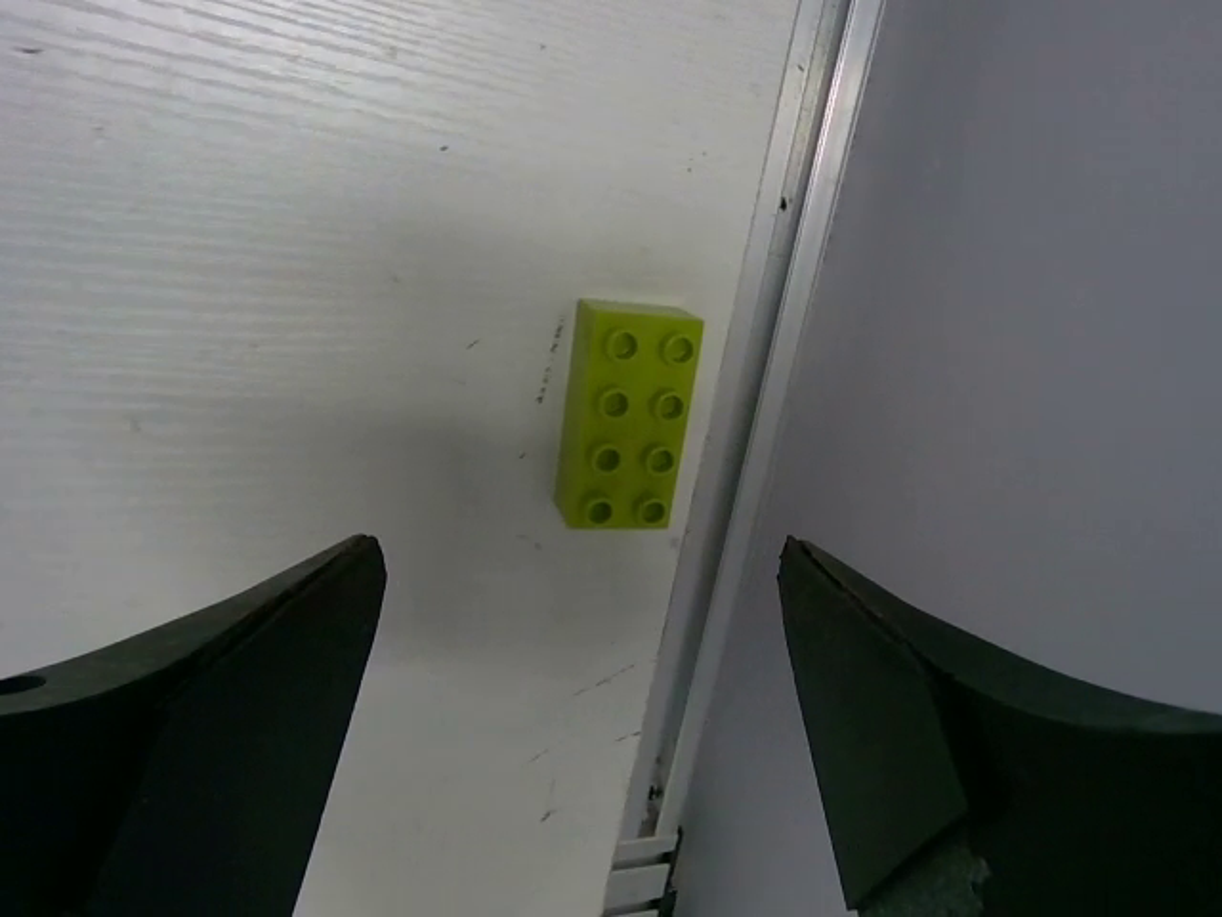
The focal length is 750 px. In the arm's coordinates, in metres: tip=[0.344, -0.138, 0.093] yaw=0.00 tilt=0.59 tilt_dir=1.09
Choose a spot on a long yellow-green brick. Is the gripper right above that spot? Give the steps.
Long yellow-green brick: pixel (634, 352)
Spot straight below the gripper: (510, 431)
Offset right in the image ~ 0.032 m
Offset up in the image ~ 0.026 m
Image right, in the arm's axes = (cos(yaw), sin(yaw)) = (cos(0.00), sin(0.00)) = (1.000, 0.000)
Image up, in the arm's axes = (-sin(yaw), cos(yaw)) = (0.000, 1.000)
Move = offset right * image right + offset up * image up = 0.032 * (1.000, 0.000) + 0.026 * (0.000, 1.000) = (0.032, 0.026) m
Goal = tip + move = (0.344, -0.138) + (0.032, 0.026) = (0.376, -0.112) m
Distance to move = sqrt(0.032**2 + 0.026**2) = 0.041 m
Lined up (within 0.02 m)? 0.041 >= 0.02, so no
